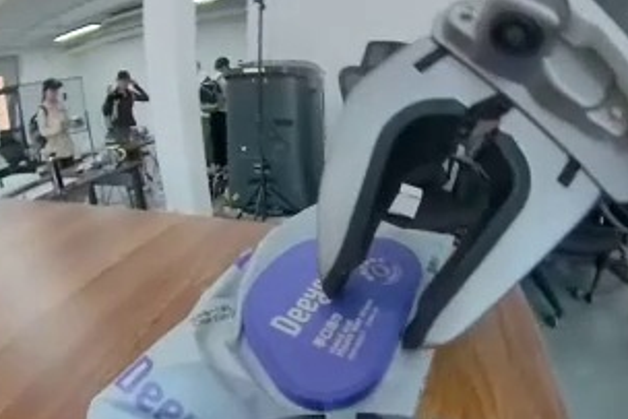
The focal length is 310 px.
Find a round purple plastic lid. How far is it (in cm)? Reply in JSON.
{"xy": [325, 351], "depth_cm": 12.2}
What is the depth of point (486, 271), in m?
0.105
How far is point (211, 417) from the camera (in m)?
0.103
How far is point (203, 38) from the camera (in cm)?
371.9
